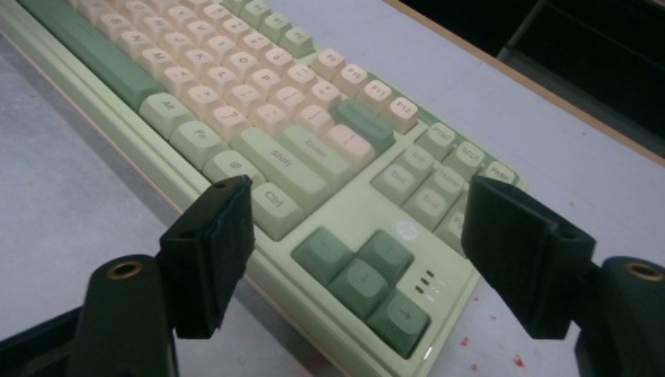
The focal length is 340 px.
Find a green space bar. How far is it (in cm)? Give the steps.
Location: (123, 76)
Edges: (78, 58), (100, 34)
Span in pixels = √((100 - 78)² + (58 - 34)²) = 33 px
Physical span ≈ 1.7 cm
Distance = focal length × physical span / span in pixels = 340 × 1.7 / 33 = 17.5 cm
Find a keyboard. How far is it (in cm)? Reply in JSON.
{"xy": [206, 84], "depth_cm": 18.1}
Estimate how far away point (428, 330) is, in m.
0.130
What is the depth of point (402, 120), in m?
0.195
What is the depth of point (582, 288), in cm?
6.9
